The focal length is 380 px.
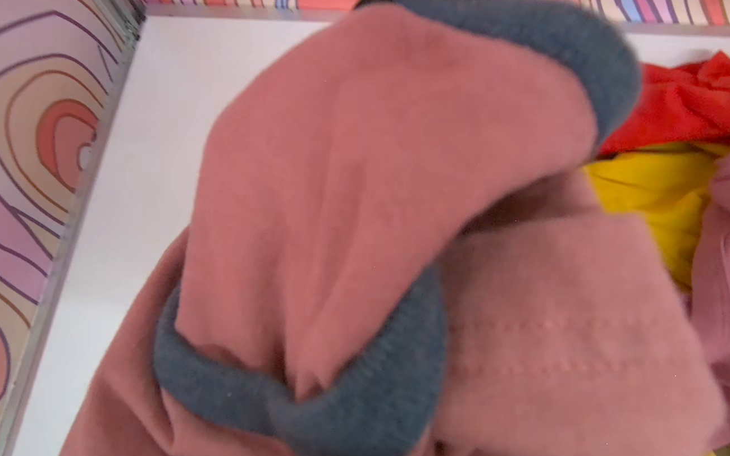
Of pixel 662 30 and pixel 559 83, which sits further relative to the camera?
pixel 662 30

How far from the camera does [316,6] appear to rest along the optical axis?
0.511 metres

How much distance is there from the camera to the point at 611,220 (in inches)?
2.53

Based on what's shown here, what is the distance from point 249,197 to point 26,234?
471mm

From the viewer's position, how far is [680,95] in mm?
316

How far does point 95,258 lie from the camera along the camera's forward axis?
0.383 metres

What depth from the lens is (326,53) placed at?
0.073 m

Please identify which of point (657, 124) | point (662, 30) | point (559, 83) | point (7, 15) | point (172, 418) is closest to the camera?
point (559, 83)

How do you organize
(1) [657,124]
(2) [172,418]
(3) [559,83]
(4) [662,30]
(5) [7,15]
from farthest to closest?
(4) [662,30] → (5) [7,15] → (1) [657,124] → (2) [172,418] → (3) [559,83]

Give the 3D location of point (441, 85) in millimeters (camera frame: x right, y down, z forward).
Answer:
(12, -21, 62)

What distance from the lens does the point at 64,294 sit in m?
0.370

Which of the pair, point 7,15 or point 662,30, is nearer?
point 7,15

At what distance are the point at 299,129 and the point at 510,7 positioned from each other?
0.041 metres

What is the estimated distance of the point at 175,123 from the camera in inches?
17.27

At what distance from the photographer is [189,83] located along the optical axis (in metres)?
0.458

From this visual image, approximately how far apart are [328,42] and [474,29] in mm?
27

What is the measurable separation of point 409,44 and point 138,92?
0.491 metres

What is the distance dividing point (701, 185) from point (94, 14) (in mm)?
664

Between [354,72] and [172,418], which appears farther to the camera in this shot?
[172,418]

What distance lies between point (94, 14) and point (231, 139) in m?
0.562

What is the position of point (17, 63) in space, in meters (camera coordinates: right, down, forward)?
(-0.353, -0.155, 0.388)

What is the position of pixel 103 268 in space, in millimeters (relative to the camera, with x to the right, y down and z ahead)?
(-267, 40, 379)

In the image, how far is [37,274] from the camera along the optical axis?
414 mm
